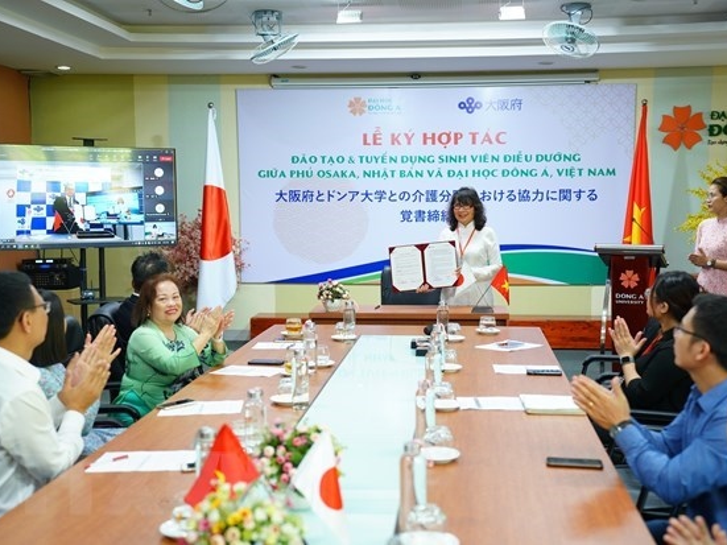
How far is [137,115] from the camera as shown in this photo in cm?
743

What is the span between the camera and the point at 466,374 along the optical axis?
126 inches

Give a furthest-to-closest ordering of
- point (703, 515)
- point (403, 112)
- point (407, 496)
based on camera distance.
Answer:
point (403, 112), point (703, 515), point (407, 496)

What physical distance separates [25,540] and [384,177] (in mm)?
5957

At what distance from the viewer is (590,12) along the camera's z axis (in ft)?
19.2

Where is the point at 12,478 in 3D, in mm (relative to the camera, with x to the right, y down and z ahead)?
(-961, 564, 2063)

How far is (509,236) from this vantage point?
7.27 metres

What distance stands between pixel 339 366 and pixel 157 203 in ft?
12.4

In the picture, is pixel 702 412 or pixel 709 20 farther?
pixel 709 20

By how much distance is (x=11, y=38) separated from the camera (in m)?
5.84

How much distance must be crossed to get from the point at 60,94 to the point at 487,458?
670 cm

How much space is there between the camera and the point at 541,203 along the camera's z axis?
23.6ft

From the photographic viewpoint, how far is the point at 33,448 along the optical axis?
79.1 inches

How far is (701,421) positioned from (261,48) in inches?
161

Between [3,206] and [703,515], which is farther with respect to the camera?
[3,206]

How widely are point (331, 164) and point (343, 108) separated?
550 mm

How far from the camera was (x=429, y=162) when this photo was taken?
23.9 ft

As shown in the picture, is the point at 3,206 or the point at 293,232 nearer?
the point at 3,206

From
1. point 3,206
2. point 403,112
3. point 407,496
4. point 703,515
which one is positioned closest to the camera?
point 407,496

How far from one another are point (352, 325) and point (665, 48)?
3.99 meters

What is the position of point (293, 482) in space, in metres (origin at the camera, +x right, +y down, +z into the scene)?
(-0.14, 0.43, 1.53)

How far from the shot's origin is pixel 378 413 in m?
2.62

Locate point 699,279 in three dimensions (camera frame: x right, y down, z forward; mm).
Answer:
(2401, 47, 5256)
